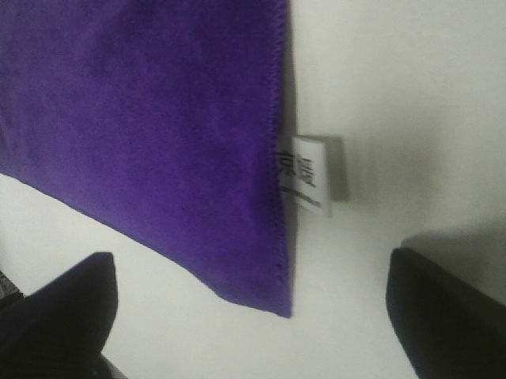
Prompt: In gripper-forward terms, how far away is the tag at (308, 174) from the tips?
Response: 0.6 cm or so.

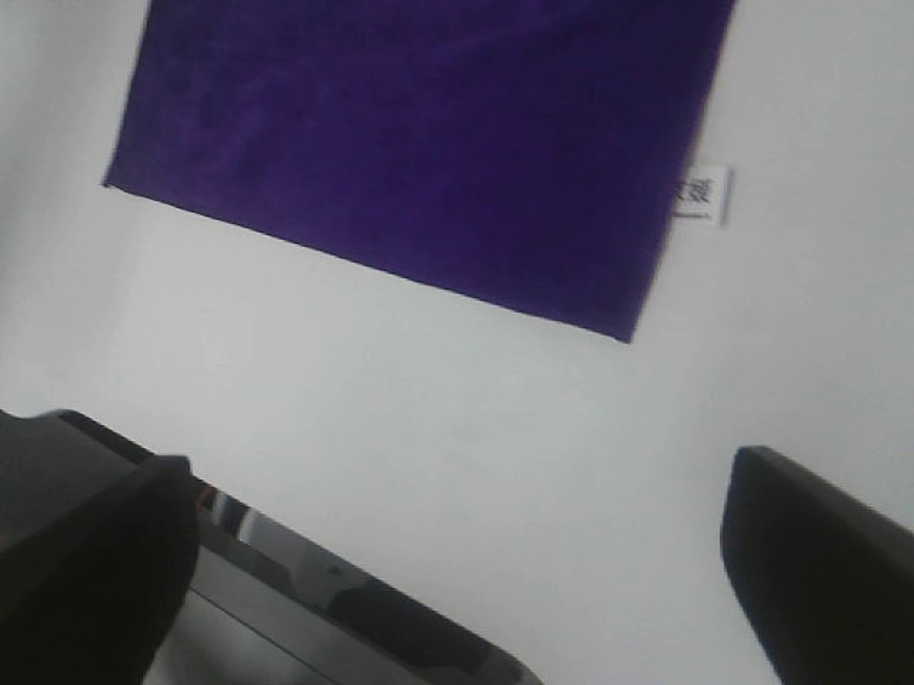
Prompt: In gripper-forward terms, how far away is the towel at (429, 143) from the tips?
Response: 24.3 cm or so.

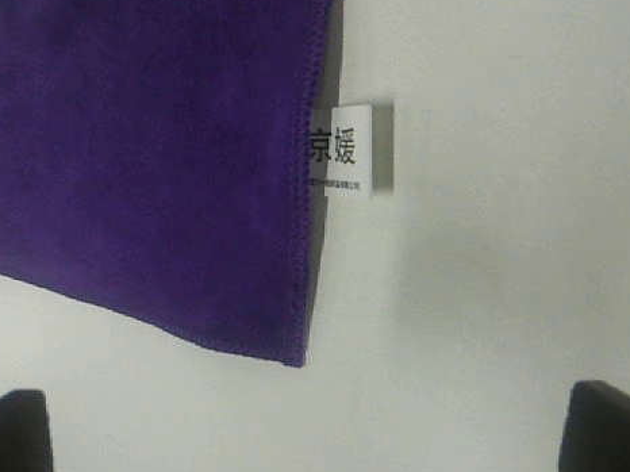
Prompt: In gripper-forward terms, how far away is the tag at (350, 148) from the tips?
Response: 6.7 cm or so.

